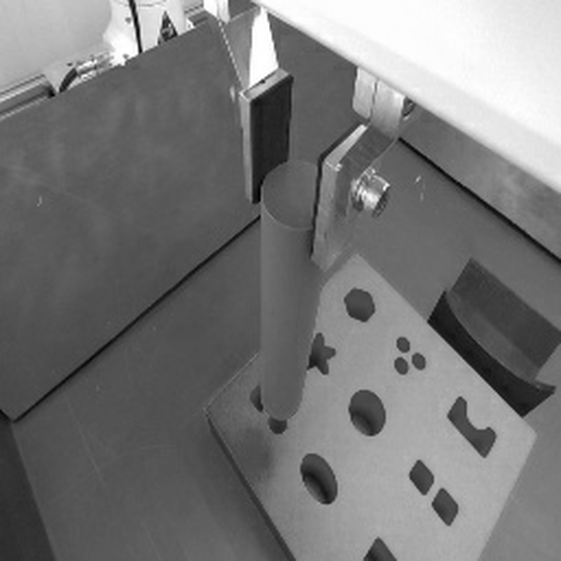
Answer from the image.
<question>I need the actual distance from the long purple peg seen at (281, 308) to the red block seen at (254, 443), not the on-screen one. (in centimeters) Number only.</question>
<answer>16.9</answer>
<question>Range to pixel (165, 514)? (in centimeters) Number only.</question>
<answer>33.0</answer>
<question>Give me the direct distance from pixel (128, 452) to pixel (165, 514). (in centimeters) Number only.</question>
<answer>6.4</answer>
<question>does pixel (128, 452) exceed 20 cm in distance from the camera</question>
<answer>Yes.</answer>
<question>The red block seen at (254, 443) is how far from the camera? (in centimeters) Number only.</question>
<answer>31.4</answer>
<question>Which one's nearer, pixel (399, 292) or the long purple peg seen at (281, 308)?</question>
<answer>long purple peg seen at (281, 308)</answer>
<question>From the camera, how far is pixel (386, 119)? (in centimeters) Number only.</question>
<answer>10.5</answer>
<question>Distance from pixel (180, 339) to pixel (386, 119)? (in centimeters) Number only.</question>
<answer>35.6</answer>
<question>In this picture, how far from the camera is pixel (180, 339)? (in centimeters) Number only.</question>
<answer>41.7</answer>
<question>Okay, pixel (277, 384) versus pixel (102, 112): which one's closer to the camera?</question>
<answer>pixel (277, 384)</answer>
